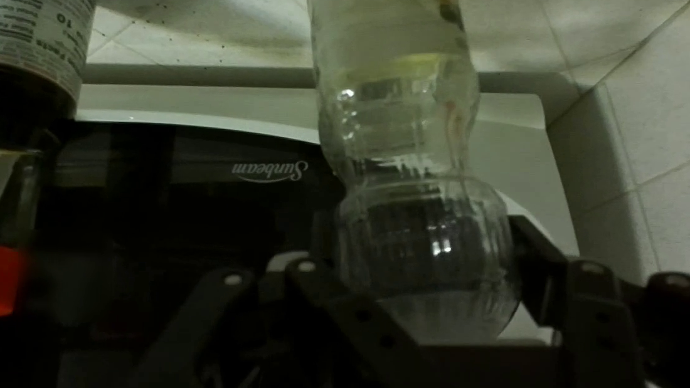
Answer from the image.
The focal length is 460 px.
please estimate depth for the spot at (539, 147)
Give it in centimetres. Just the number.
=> 31.2
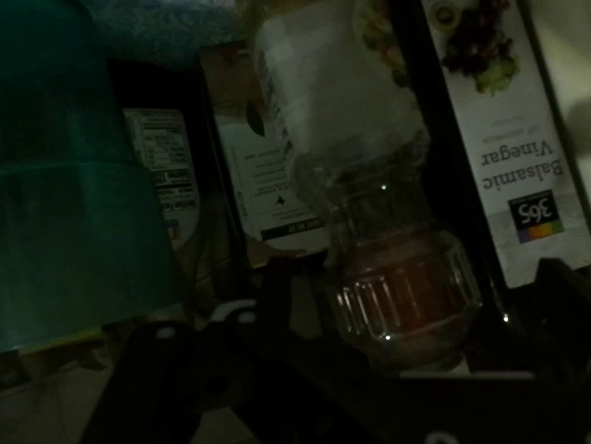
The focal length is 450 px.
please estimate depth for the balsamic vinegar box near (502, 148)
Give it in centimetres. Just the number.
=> 19.5
